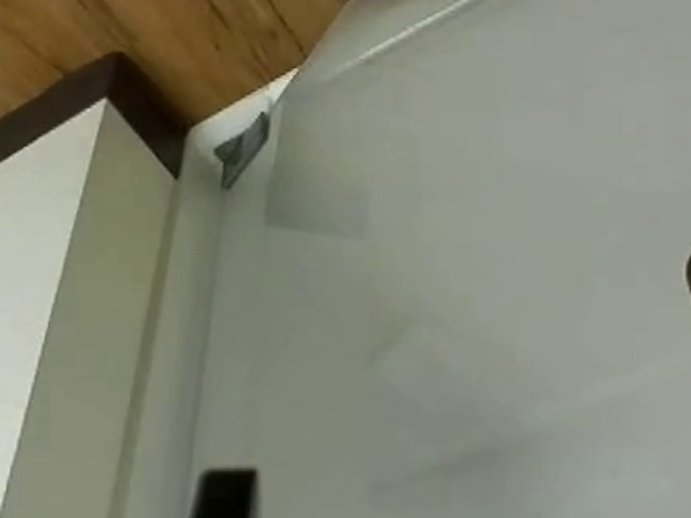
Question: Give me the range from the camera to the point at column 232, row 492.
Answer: approximately 148 mm

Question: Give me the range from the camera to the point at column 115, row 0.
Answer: approximately 1757 mm

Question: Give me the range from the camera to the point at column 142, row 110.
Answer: approximately 1796 mm

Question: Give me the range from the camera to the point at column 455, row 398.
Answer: approximately 1366 mm

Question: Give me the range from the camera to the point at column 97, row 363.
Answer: approximately 1412 mm

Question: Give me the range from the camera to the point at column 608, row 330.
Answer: approximately 1317 mm

